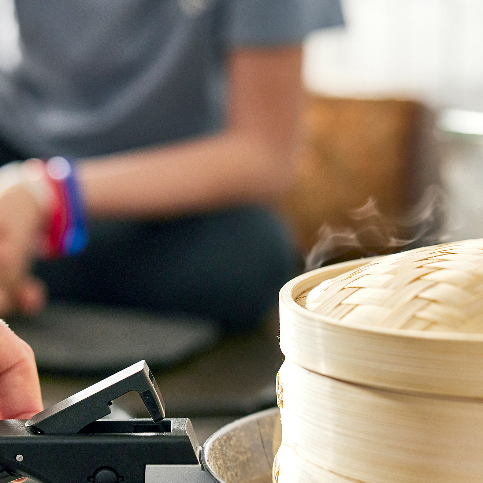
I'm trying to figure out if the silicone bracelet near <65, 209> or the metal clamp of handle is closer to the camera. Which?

the metal clamp of handle

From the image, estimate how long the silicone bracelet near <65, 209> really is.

69 mm

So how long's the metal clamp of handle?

51 mm

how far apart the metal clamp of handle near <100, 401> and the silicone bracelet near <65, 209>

413 mm

